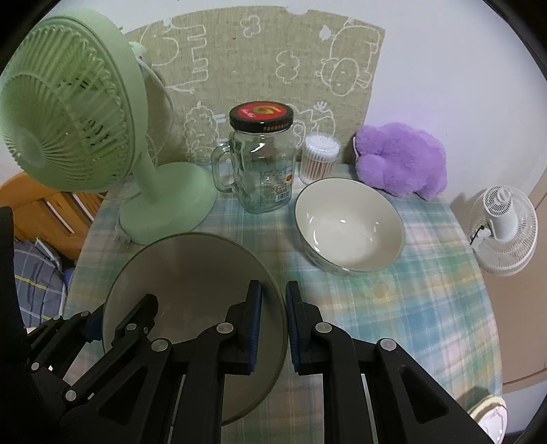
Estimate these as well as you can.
Could you work out the distance between the spot at pixel 151,146 and the spot at pixel 351,92?
A) 714 mm
B) 92 mm
C) 182 mm
D) 360 mm
Answer: D
How far does the camera sit from the spot at pixel 444,246?
A) 520 mm
B) 270 mm
C) 140 mm
Answer: B
Depth of the spot at pixel 351,92 from the viewer?
A) 270 mm
B) 145 mm
C) 78 mm
Answer: A
Please compute the straight-line distance between the spot at pixel 115,197 and the spot at pixel 170,177.
A) 90 mm
B) 133 mm
Answer: B
What distance is there between the spot at pixel 416,232 and the spot at pixel 444,246?
A) 67 mm
B) 146 mm
Answer: A
For this image, determine the depth of the spot at pixel 416,232.
A) 539 mm
B) 285 mm
C) 1021 mm
Answer: B
Does the spot at pixel 115,197 lie beyond 620 mm of the camera?
A) Yes
B) No
Answer: B
